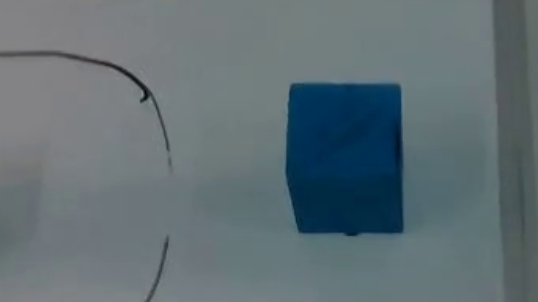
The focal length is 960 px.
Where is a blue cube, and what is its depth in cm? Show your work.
Location: (350, 158)
Edge pixels: (344, 84), (344, 235)
Size in pixels = 235 - 84 = 151 px
True size ~ 6.8 cm
Depth = focal length * true size / size in pixels = 960 * 6.8 / 151 = 43.2 cm
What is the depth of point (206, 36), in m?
0.499
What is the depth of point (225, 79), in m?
0.485
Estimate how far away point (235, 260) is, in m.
0.436
